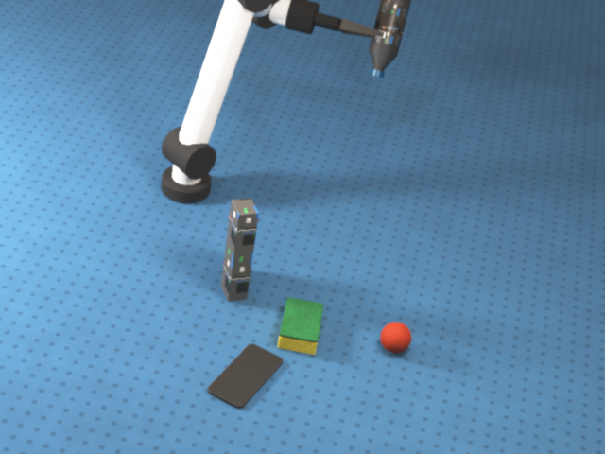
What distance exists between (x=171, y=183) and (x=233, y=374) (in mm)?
538

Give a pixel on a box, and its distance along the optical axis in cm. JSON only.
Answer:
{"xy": [239, 249], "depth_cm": 212.2}

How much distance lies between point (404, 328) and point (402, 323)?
3.80 inches

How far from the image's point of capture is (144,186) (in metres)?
2.451

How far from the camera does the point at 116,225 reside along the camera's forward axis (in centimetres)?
233.3

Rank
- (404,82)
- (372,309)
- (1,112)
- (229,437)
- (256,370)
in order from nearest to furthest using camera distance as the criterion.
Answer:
(229,437)
(256,370)
(372,309)
(1,112)
(404,82)

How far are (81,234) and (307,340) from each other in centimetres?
52.7

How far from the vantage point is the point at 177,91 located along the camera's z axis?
9.115ft

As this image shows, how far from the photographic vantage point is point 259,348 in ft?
6.858

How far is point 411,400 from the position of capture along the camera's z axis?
6.721 feet

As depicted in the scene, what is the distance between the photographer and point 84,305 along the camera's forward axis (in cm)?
213.2

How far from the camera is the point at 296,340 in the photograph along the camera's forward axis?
2.092m

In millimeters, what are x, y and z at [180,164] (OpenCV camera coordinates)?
(-249, -128, 2368)

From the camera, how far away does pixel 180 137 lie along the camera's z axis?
237.6cm

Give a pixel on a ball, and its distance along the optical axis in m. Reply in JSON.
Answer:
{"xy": [395, 337], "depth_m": 2.105}

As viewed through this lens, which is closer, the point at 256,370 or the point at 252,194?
the point at 256,370

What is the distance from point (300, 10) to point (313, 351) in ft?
2.830

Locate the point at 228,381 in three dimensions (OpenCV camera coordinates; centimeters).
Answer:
(-12.9, 26.8, 201.3)

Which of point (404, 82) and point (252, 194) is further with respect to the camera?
point (404, 82)
